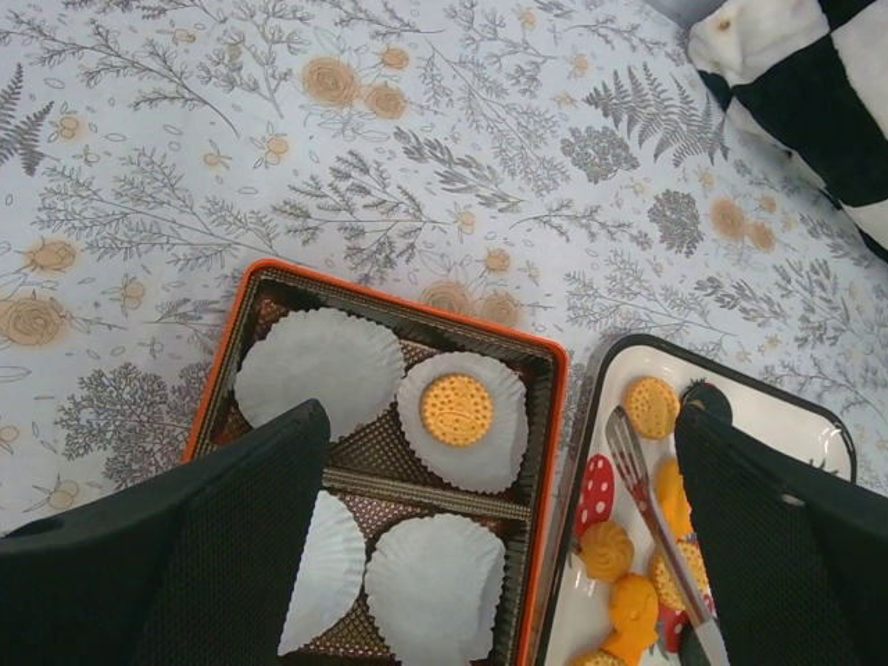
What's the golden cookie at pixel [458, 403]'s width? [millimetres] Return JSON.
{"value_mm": 47}
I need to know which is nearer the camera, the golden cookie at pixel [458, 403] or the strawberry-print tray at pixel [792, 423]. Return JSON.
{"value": "golden cookie"}
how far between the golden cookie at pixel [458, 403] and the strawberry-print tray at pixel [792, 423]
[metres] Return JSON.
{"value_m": 0.308}
